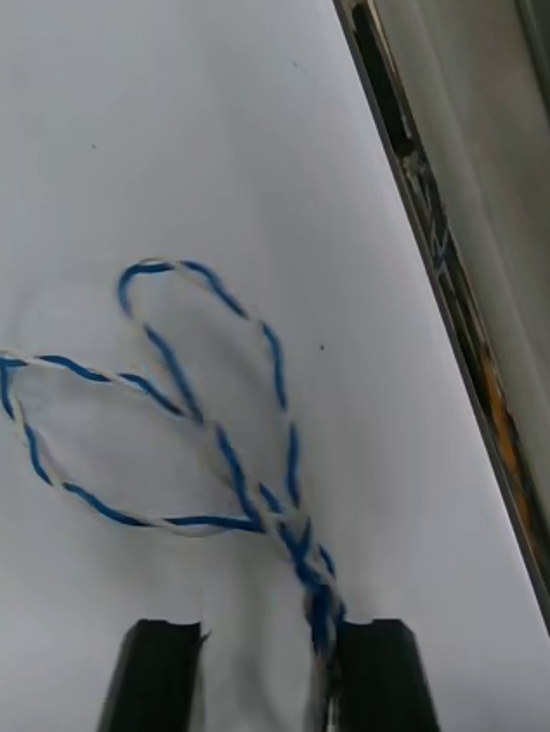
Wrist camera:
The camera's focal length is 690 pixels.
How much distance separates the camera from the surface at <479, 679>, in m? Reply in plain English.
The estimated depth of the surface at <479, 679> from the camera is 0.132 metres.
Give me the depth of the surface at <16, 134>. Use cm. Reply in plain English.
Measured from the camera, the surface at <16, 134> is 10.4 centimetres away.
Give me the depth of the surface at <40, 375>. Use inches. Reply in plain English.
The surface at <40, 375> is at a depth of 4.5 inches.
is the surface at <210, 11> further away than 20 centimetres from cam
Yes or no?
no
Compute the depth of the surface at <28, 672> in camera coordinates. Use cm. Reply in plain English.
The camera sees the surface at <28, 672> at a depth of 12.8 centimetres.
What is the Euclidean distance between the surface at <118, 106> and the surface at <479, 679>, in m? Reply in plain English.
In the real scene, the surface at <118, 106> and the surface at <479, 679> are separated by 0.120 metres, point to point.
